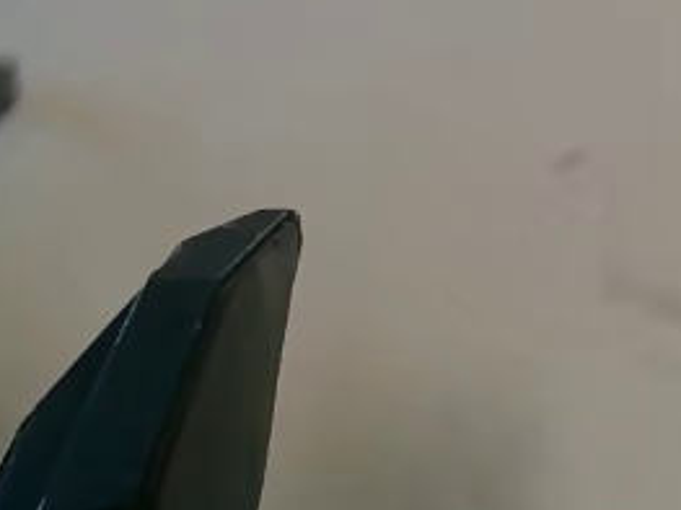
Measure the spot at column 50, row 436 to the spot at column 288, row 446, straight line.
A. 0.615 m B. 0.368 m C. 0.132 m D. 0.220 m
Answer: C
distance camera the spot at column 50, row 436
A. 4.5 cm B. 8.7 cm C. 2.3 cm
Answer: B
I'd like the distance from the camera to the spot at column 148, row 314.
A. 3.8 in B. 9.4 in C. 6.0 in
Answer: A
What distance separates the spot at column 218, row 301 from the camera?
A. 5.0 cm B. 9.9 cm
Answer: B
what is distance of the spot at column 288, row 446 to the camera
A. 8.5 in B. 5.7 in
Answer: A
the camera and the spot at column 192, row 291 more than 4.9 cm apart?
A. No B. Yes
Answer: B
